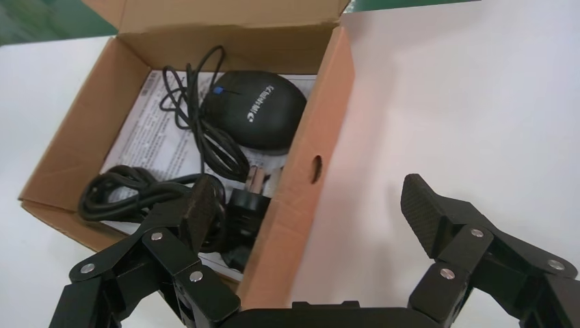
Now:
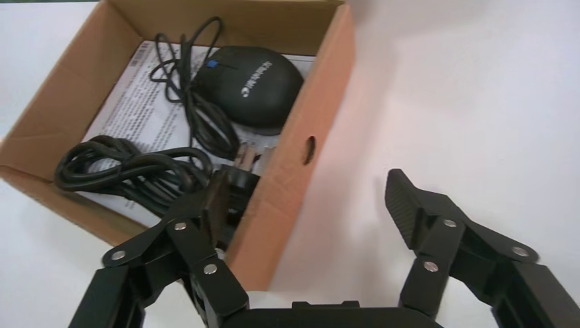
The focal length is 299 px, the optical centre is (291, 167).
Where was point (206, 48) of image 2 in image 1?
[212, 73]
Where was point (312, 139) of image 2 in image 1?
[318, 158]
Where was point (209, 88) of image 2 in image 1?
[216, 115]
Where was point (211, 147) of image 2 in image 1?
[221, 170]
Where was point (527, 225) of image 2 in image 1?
[538, 229]
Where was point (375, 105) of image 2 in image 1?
[378, 119]
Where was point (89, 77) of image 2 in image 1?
[104, 110]
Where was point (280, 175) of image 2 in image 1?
[289, 197]
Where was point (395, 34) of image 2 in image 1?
[392, 47]
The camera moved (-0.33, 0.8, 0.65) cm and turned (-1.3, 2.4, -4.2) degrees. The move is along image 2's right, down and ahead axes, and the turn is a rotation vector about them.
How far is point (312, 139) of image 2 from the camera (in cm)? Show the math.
Same point in image 1: (318, 158)
Lens distortion: small
Corrected for the turn = (318, 158) rotated by (1.3, -2.4, 4.2) degrees = (306, 153)
Shift in y = 153 - 139 = 14 px
Pixels from centre = 153 - 167 = -14 px
Depth = (focal length · move down - pixels from centre · move ahead) / shift = (299 · 0.8 - (-14) · 0.65) / 14 = (239.2 - (-9.1)) / 14 = 248.3 / 14 = 17.7 cm
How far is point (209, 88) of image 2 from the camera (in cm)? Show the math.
Same point in image 1: (216, 115)
Lens distortion: small
Corrected for the turn = (216, 115) rotated by (1.3, -2.4, 4.2) degrees = (207, 101)
Shift in y = 101 - 88 = 13 px
Pixels from centre = 101 - 167 = -66 px
Depth = (focal length · move down - pixels from centre · move ahead) / shift = (299 · 0.8 - (-66) · 0.65) / 13 = (239.2 - (-42.9)) / 13 = 282.1 / 13 = 21.7 cm
